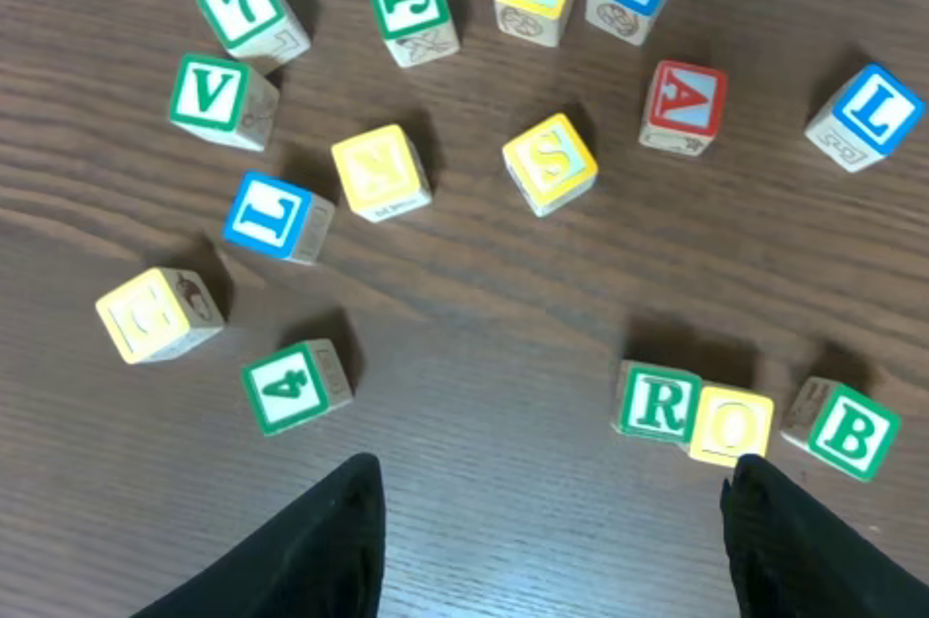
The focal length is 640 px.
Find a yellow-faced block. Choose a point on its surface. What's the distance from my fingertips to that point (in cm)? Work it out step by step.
Where the fingertips would meet: at (544, 491), depth ≈ 9.5 cm
Yellow-faced block: at (734, 411), depth ≈ 25.4 cm
Ahead = object depth - fingertip depth = 25.4 - 9.5 = 15.9 cm
Right of the fingertips ≈ 7.5 cm
Down from the fingertips ≈ 2.4 cm
Distance = sqrt(ahead^2 + right^2 + down^2) = sqrt(15.9^2 + 7.5^2 + 2.4^2) = 17.7 cm
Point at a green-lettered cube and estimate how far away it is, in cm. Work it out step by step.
Pixel: (296, 382)
Edge pixels: (281, 350), (310, 418)
Span in the image = sqrt((310 - 281)^2 + (418 - 350)^2) = 74 px
Real span ≈ 3.0 cm
Depth = focal length * real span / span in the image = 640 * 3.0 / 74 = 25.9 cm
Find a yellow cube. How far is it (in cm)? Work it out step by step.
Pixel: (374, 157)
Edge pixels: (366, 133), (396, 215)
Span in the image = sqrt((396 - 366)^2 + (215 - 133)^2) = 87 px
Real span ≈ 3.7 cm
Depth = focal length * real span / span in the image = 640 * 3.7 / 87 = 27.2 cm
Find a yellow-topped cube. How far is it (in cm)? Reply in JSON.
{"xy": [161, 315], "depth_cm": 25.7}
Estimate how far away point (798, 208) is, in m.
0.291
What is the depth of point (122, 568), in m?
0.278
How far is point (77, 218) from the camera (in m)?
0.290
